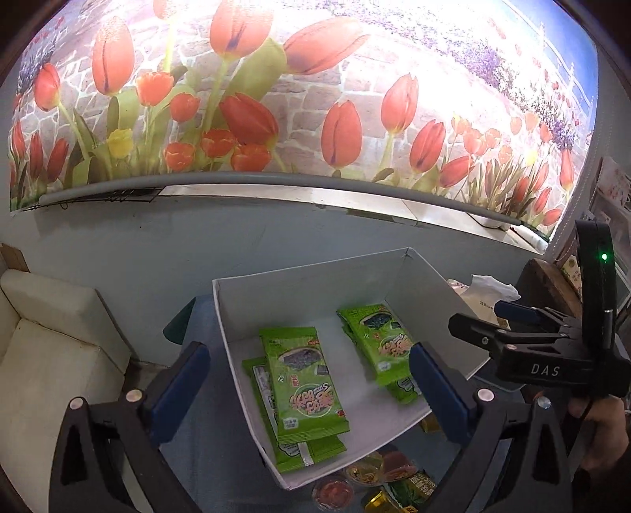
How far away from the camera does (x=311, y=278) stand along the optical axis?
0.292 meters

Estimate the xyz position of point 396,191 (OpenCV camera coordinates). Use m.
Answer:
(0.138, -0.133, 0.363)

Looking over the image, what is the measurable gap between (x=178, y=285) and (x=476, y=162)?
0.653 metres

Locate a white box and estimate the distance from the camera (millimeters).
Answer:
(236,328), 293 millimeters

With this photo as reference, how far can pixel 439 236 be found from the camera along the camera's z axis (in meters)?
0.443

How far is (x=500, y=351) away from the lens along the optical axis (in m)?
0.102

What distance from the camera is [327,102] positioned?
0.261 meters

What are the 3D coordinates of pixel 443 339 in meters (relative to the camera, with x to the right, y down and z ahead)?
(0.194, 0.097, 0.310)

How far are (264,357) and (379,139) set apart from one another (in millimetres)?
343

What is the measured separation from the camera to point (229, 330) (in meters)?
0.292

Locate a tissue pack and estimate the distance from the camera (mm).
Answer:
(489, 292), 303 mm

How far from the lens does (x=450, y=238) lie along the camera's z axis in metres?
0.447

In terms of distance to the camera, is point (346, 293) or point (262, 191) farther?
point (262, 191)

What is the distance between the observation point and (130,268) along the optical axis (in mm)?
430

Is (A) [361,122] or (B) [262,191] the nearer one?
(A) [361,122]

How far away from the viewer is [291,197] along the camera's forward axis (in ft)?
1.273

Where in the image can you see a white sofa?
(51, 355)

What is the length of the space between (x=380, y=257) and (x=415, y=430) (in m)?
0.246

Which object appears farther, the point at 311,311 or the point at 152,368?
the point at 152,368

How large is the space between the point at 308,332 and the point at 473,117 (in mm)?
438
